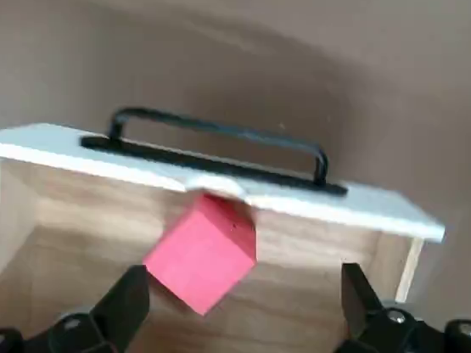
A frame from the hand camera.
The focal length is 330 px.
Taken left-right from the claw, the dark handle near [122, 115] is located 98 mm left.
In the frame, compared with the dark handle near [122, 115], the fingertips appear lower.
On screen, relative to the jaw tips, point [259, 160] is higher.
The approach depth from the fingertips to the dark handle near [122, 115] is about 95 mm.
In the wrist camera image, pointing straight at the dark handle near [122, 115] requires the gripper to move up.
